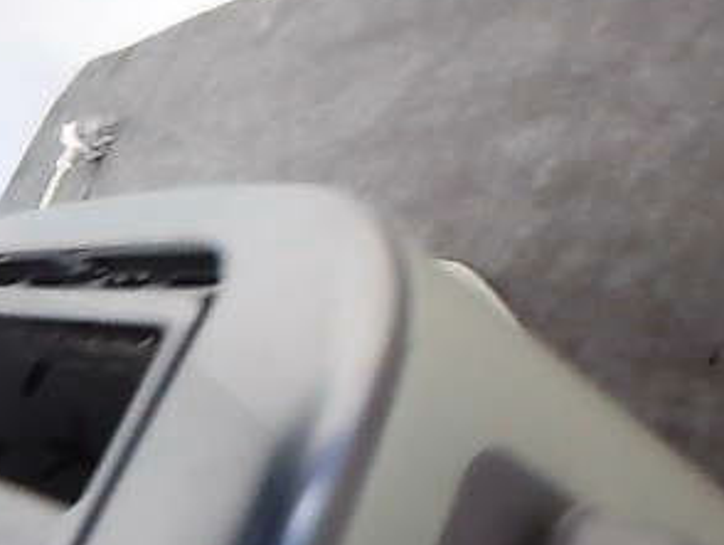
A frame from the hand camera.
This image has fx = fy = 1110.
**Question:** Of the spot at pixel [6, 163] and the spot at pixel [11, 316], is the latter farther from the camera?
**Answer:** No

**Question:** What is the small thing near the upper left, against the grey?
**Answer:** Something whitish and thin, too blurry to identify

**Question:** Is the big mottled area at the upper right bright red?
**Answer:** No, it's grey

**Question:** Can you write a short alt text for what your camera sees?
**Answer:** A blurry close-up of a shiny silver and cream object with dark openings, against a mottled grey background.

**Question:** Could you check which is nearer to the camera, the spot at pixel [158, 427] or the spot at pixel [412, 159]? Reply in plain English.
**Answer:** Should be the spot at pixel [158, 427].

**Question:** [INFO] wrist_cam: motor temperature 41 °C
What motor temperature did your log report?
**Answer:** 41 °C

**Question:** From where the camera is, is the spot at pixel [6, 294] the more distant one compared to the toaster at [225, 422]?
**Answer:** Yes

